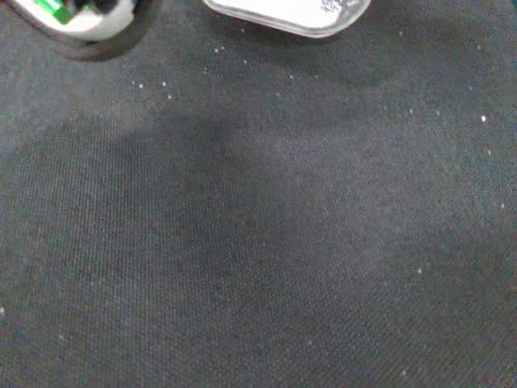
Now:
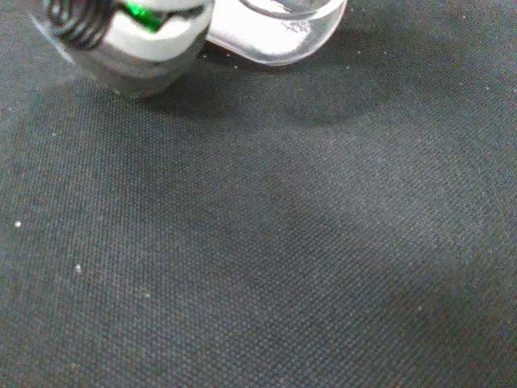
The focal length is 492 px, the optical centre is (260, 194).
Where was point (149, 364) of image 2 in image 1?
out of view
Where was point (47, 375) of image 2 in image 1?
out of view
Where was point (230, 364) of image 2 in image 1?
out of view
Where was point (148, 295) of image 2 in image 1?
[63, 337]
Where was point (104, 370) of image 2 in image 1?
out of view
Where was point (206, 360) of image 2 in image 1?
out of view
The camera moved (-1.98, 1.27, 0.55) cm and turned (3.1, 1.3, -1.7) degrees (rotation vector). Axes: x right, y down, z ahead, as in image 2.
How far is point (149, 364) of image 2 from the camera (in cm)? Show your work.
Same point in image 1: out of view, so can't triangulate
Depth by eye ~ 7.5 cm
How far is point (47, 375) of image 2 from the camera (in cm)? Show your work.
Same point in image 1: out of view, so can't triangulate
Depth by eye ~ 7.3 cm
